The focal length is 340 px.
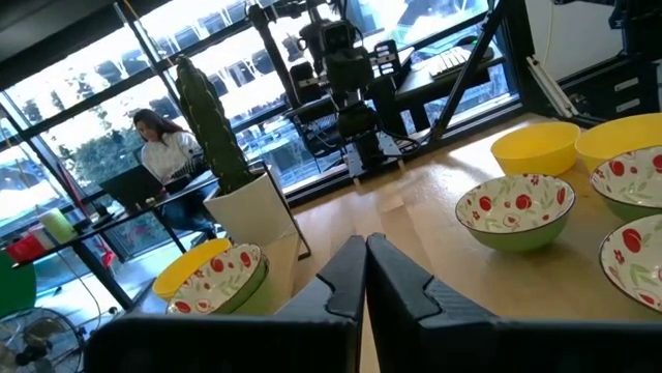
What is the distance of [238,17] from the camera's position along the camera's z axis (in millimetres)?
3027

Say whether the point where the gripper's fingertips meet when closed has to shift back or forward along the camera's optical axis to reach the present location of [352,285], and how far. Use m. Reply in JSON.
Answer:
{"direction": "back", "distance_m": 0.041}

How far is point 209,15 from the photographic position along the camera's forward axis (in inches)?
118.90

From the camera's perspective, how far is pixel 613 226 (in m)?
0.353

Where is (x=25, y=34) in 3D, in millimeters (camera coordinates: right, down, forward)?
(-2637, -1323, 2838)

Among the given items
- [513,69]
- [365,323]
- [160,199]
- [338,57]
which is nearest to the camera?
[365,323]

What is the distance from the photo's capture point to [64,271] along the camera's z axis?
309.2 cm

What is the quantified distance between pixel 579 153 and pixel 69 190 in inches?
167.37

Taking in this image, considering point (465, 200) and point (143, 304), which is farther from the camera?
point (143, 304)

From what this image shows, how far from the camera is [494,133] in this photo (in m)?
0.699

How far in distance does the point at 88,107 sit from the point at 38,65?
0.524m

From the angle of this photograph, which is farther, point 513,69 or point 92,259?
point 92,259

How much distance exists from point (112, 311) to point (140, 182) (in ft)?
4.119

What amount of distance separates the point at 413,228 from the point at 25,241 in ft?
8.618

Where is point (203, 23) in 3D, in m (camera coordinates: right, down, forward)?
(-1.199, -1.523, 3.043)

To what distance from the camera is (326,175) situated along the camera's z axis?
0.848 metres

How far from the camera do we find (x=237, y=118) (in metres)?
3.324

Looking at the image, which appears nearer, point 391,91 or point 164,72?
point 391,91

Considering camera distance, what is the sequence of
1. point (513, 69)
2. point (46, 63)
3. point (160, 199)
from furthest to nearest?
point (46, 63) > point (160, 199) > point (513, 69)

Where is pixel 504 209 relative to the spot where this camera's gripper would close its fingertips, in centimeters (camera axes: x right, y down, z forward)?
(20.2, 0.6, 30.7)

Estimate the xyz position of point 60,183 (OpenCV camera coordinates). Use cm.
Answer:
(-279.3, -6.1, 338.0)

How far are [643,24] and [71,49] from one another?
399.8 cm

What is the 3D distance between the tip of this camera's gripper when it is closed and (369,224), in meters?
0.472

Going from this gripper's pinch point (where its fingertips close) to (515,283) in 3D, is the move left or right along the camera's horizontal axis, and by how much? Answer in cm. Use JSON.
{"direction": "right", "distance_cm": 17.6}

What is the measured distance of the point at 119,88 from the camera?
3.189 meters

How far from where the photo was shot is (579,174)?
1.496 feet

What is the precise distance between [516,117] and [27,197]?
4412 millimetres
